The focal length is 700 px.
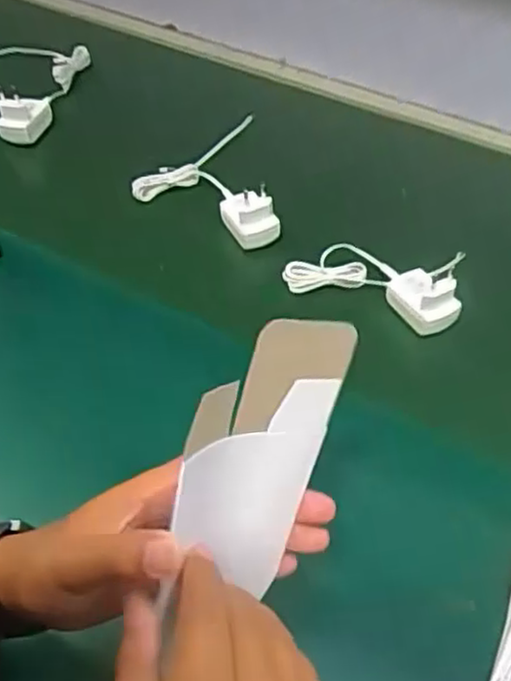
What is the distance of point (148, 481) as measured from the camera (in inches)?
13.47

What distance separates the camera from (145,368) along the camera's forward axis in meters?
0.662

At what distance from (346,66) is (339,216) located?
0.783ft

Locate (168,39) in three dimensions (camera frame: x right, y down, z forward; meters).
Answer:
(-0.123, -0.423, 1.030)

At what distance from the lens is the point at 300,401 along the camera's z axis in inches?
13.32

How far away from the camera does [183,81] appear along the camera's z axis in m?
0.962

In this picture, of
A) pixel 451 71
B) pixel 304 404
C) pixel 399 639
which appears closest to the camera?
pixel 304 404

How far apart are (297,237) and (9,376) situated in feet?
1.395

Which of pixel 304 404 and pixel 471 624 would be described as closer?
pixel 304 404

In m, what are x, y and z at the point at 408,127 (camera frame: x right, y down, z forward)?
(0.181, -0.250, 0.856)

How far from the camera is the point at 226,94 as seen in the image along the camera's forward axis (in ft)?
3.109

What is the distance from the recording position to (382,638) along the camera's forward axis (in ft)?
1.486

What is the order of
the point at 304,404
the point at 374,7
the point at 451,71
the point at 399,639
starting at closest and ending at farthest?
1. the point at 304,404
2. the point at 399,639
3. the point at 374,7
4. the point at 451,71

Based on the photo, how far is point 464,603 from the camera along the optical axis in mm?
464

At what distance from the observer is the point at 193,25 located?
999mm

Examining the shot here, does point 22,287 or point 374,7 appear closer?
point 22,287

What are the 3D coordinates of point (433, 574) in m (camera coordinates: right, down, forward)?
(0.125, 0.164, 0.476)

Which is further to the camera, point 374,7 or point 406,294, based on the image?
point 374,7

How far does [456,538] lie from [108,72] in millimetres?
764

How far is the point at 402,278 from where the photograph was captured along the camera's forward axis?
63.4 cm

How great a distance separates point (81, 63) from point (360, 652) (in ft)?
2.678

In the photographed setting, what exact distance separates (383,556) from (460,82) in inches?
31.91

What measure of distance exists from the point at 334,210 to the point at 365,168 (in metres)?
0.064
